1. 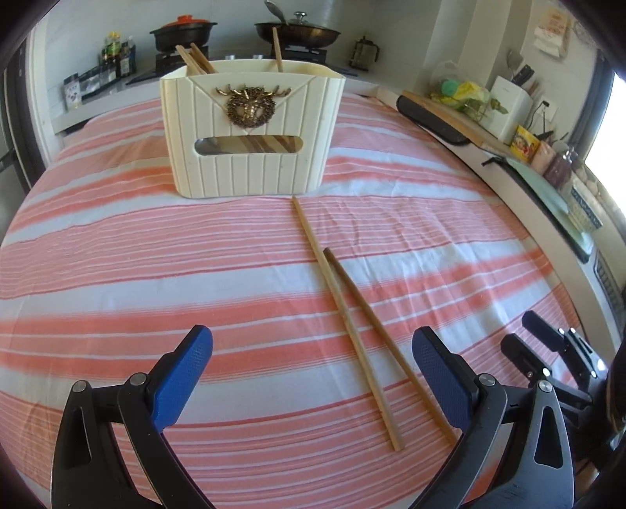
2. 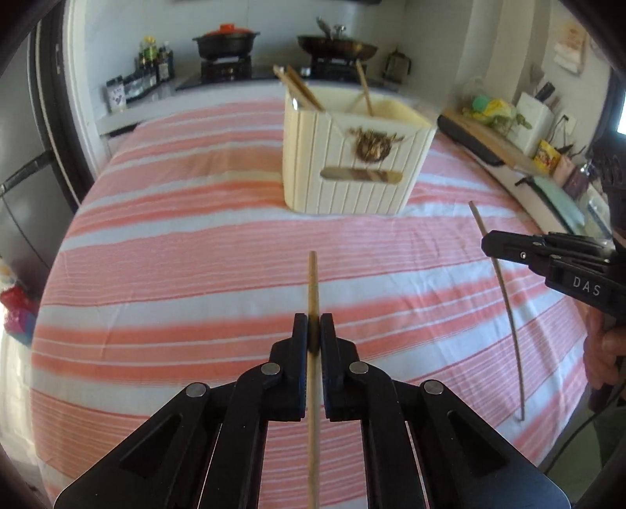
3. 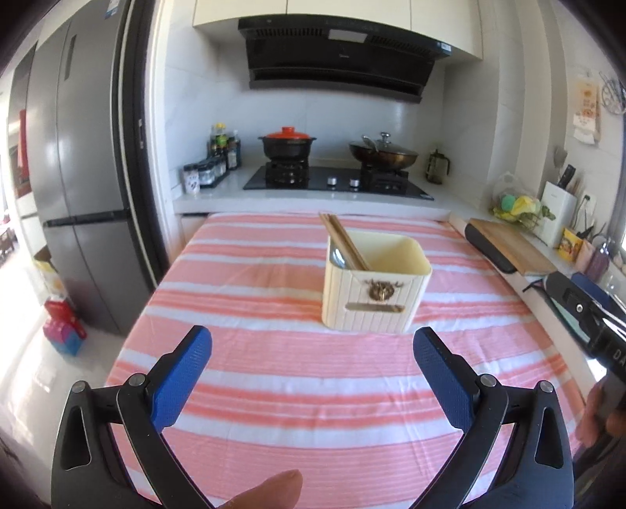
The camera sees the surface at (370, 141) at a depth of 28.1 inches.
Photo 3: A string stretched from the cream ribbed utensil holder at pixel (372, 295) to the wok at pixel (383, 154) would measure 28.3 inches.
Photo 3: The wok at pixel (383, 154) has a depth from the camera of 33.8 inches.
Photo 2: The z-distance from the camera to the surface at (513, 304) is 9.1 inches.
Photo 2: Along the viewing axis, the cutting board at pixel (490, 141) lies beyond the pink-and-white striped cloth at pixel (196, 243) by 8.1 inches.
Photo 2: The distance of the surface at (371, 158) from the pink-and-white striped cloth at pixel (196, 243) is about 8.0 inches.
